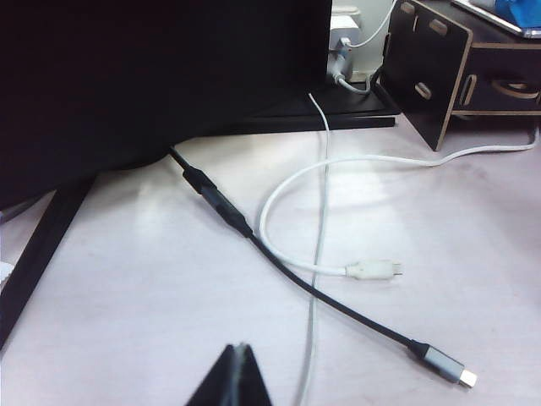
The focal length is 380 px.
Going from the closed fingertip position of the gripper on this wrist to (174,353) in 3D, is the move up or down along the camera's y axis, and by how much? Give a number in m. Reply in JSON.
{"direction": "down", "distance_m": 0.049}

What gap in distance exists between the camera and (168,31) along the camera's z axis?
0.901ft

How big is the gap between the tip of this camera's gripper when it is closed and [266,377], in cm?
13.2

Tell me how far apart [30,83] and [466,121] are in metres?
0.44

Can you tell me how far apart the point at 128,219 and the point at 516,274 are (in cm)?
29.9

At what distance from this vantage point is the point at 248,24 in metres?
0.32

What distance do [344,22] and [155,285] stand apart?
0.39 meters

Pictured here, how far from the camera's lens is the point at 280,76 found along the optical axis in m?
0.38

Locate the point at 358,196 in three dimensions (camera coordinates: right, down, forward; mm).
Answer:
(73, -7, 345)

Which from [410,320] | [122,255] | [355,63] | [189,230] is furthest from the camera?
[355,63]

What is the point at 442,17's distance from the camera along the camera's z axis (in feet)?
1.23

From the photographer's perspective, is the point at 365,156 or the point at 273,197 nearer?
the point at 273,197

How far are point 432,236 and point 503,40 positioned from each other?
19.7 cm

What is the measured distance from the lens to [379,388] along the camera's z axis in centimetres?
20.8

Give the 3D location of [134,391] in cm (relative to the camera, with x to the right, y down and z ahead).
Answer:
(-7.7, 10.1, 20.7)

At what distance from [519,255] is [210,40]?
0.29 m

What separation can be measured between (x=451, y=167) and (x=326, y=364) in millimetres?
255

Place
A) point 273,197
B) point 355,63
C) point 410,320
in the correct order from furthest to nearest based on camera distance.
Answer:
1. point 355,63
2. point 273,197
3. point 410,320

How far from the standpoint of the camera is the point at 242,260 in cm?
28.2

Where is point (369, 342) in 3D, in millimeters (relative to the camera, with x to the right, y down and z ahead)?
(55, 83, 230)

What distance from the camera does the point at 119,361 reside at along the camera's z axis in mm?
221

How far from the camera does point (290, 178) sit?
1.156ft

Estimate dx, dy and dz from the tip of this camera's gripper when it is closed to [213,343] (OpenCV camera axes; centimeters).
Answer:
(-2.9, 4.5, 13.4)

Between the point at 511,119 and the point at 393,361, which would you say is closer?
the point at 393,361

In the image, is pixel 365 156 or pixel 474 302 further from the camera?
pixel 365 156

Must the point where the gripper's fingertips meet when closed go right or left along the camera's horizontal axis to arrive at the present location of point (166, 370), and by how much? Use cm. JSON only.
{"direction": "left", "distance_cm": 5.3}

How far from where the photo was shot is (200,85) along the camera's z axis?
1.050 ft
